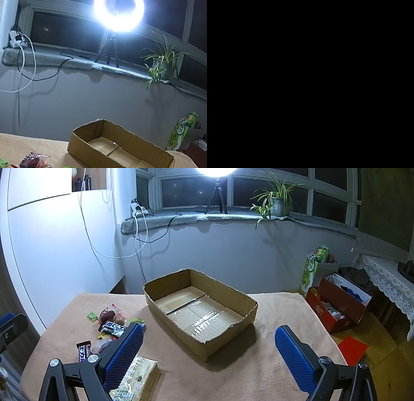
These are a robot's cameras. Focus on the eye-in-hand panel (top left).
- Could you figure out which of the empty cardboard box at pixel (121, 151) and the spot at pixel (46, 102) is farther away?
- the spot at pixel (46, 102)
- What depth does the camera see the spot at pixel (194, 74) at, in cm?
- around 197.7 cm
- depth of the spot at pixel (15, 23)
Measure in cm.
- around 126.7 cm
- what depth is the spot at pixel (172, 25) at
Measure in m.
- around 1.756 m
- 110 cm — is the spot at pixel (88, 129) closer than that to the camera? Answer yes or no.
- yes
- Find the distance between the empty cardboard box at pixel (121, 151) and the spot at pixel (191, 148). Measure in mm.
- around 646 mm
